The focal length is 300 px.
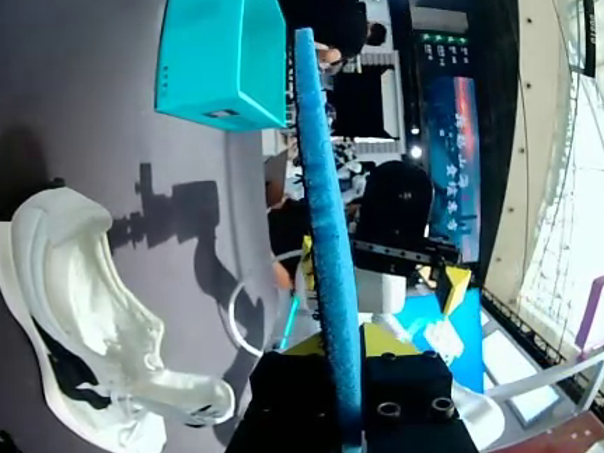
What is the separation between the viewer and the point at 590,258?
10.289ft

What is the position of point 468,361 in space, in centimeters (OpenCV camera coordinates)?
(96.1, 83.8, 144.9)

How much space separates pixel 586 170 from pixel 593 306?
3762mm

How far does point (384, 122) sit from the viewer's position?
245.30 inches

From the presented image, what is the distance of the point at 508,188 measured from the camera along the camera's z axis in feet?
15.424

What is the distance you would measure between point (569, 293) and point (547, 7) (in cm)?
538.7

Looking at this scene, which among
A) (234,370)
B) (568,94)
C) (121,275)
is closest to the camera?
(121,275)

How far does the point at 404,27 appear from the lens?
17.256ft

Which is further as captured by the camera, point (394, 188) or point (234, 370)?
point (234, 370)

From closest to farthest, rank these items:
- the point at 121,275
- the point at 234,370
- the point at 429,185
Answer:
the point at 429,185 < the point at 121,275 < the point at 234,370

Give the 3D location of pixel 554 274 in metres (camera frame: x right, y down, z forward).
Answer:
(4.615, 0.993, 3.999)

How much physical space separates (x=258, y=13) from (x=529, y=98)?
5680 millimetres

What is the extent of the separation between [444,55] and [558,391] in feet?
21.493

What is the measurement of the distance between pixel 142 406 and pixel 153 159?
33.4 centimetres

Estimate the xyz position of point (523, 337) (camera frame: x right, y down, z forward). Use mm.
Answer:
(3828, 2093, 3942)

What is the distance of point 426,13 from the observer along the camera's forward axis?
16.122ft

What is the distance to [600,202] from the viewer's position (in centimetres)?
299.1

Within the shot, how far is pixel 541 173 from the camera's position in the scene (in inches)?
168.02

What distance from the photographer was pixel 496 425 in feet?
1.248

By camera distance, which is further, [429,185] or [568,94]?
[568,94]

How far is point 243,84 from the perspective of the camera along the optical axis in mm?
706

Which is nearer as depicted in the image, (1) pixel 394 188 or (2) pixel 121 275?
(1) pixel 394 188

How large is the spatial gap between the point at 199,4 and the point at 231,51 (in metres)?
0.116
